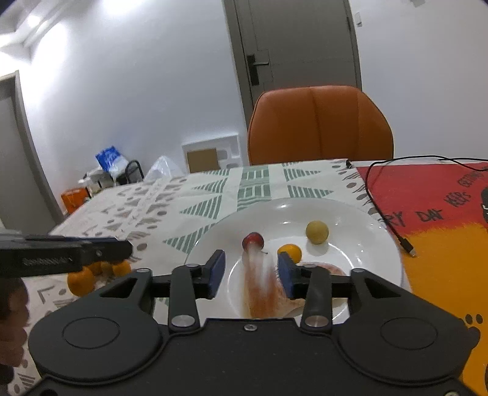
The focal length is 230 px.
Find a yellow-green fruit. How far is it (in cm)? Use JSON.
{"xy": [317, 230], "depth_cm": 25.0}
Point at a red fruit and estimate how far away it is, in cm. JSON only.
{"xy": [255, 237], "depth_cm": 25.4}
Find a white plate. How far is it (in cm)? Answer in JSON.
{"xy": [358, 241], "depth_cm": 22.6}
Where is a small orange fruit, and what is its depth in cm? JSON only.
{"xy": [80, 282], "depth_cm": 22.4}
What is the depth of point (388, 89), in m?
1.01
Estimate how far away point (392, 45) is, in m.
0.81
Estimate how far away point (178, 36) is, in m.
1.32
